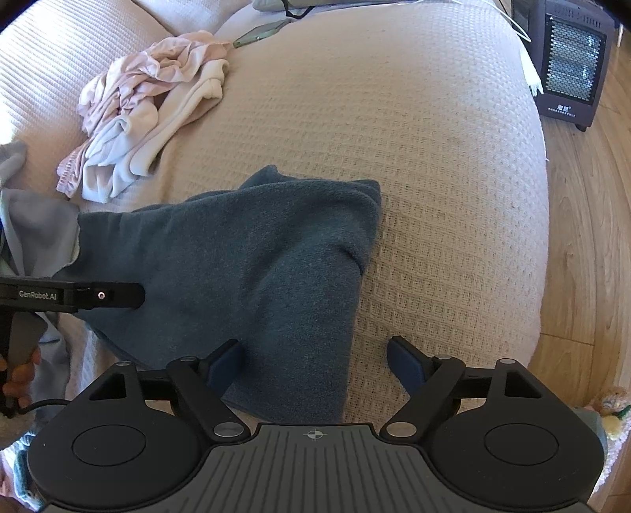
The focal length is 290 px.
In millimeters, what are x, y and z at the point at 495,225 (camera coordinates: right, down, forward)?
(110, -29, 157)

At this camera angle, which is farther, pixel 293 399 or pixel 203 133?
pixel 203 133

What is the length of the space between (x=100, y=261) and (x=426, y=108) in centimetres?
28.4

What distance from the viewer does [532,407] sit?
5.6 cm

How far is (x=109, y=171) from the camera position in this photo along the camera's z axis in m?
0.307

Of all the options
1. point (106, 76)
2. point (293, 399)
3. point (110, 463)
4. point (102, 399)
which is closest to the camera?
point (110, 463)

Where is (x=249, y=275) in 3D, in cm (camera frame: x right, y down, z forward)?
(-3.3, 0.1, 13.9)

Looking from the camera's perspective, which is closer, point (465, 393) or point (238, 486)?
point (238, 486)

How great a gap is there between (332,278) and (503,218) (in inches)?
4.78

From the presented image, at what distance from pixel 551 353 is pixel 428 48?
54.4 cm

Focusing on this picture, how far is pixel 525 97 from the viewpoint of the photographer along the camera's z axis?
0.202m

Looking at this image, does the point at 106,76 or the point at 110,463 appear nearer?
the point at 110,463

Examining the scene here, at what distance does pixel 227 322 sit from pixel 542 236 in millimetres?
219

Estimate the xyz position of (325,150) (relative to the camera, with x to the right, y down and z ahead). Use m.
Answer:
(0.005, -0.092, 0.207)

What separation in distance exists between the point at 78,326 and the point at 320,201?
0.325m

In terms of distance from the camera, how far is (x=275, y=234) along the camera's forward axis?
137mm

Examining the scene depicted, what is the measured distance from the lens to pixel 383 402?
144 millimetres

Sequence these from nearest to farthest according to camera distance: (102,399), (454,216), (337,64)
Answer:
1. (102,399)
2. (454,216)
3. (337,64)

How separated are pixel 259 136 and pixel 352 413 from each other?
0.230 metres

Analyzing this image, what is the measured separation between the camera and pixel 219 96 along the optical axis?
0.293 m

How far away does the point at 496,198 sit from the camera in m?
0.162

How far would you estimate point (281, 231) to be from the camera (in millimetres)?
138

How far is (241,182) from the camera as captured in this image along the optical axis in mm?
225
